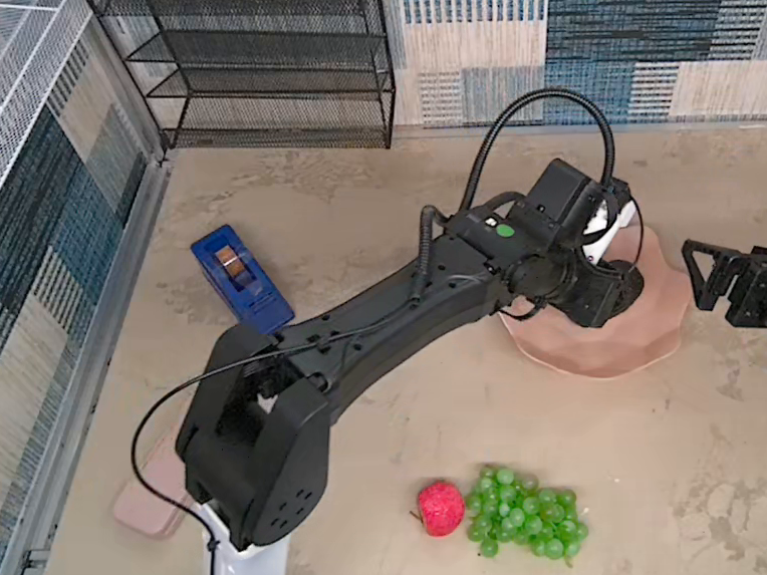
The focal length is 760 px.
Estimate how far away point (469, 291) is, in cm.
58.7
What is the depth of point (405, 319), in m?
0.548
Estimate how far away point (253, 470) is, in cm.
48.7
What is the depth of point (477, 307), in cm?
60.4
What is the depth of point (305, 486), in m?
0.509
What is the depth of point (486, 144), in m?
0.746
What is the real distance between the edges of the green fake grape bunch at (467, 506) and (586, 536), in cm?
13.1
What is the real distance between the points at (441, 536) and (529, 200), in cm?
39.0
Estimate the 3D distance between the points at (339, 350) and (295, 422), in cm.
6.1
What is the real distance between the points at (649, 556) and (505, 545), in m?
0.155
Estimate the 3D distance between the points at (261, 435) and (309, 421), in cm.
3.9
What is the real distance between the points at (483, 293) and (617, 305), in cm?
28.1
